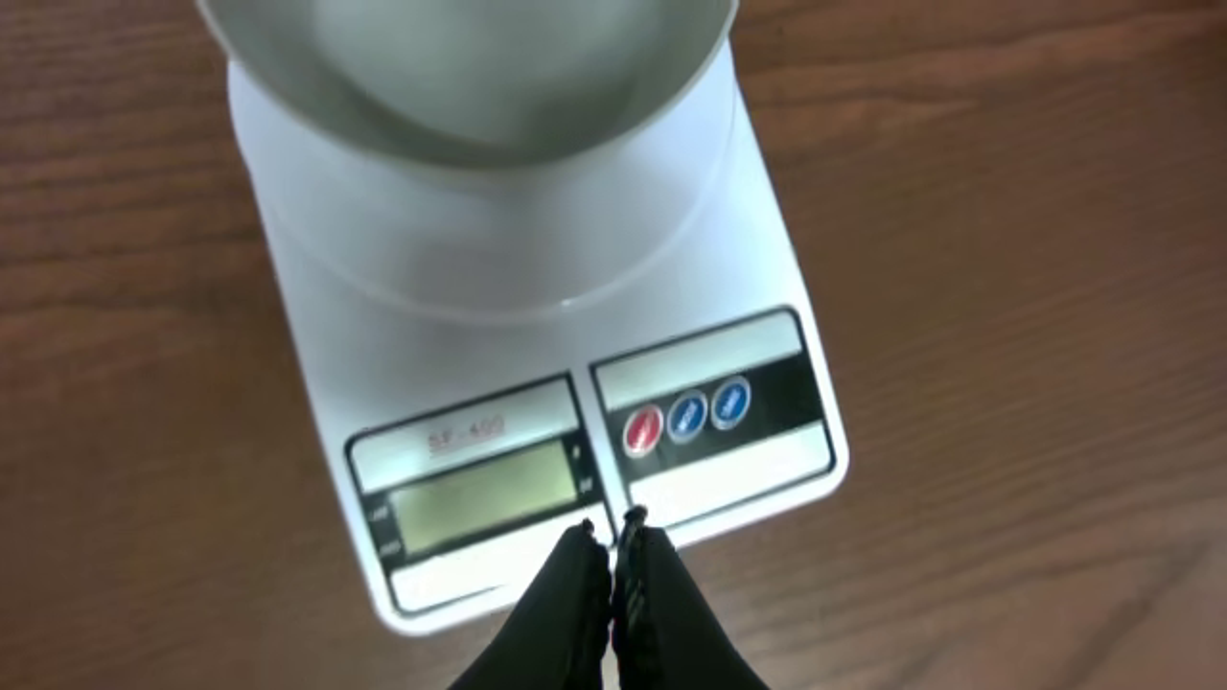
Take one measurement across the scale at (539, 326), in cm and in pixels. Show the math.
Real span ~ 15.1 cm
Edges: (299, 357), (784, 225)
Span in pixels = sqrt((784 - 299)**2 + (357 - 225)**2) = 503 px
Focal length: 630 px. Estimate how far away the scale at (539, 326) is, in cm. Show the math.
Distance from the camera = focal length * real span / span in pixels = 630 * 15.1 / 503 = 18.9 cm
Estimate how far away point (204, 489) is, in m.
0.191
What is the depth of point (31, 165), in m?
0.196
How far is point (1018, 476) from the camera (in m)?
0.223
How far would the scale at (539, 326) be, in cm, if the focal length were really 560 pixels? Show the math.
Distance from the camera = focal length * real span / span in pixels = 560 * 15.1 / 503 = 16.8 cm
